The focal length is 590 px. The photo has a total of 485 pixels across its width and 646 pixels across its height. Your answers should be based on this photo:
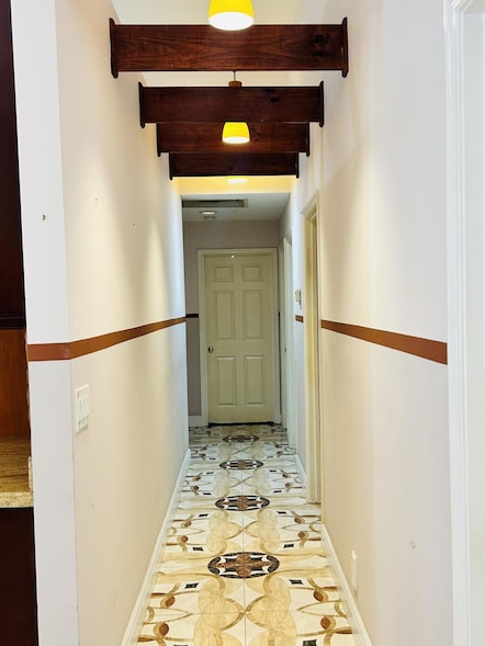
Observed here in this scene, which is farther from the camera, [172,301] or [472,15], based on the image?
[172,301]

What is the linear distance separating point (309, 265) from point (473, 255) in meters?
3.12

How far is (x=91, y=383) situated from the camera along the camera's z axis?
1.94 m

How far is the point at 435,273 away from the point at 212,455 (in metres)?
4.60

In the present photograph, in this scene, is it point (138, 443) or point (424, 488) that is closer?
point (424, 488)

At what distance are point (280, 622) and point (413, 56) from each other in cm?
236

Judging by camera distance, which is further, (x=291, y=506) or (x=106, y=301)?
(x=291, y=506)

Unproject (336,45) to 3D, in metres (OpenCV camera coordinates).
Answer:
(0.40, -1.17, 2.50)

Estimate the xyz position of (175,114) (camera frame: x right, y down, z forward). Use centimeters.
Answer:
(-36, -111, 317)

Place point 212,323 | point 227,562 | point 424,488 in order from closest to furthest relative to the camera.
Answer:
point 424,488, point 227,562, point 212,323

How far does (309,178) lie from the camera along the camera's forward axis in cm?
386

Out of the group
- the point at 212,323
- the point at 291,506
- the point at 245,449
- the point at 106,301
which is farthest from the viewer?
the point at 212,323

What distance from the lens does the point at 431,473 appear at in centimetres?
144

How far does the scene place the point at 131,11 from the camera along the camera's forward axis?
397 centimetres

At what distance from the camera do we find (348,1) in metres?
2.40

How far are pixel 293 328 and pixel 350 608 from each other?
3.11m

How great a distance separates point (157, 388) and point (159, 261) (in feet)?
2.75

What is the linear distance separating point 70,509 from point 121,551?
2.42ft

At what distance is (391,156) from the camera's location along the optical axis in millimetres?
1773

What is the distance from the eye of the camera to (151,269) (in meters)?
3.48

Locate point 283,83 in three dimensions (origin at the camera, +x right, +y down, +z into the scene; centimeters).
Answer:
(33, -193, 478)

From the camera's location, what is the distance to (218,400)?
23.6ft

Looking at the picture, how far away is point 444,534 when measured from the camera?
1.35 m
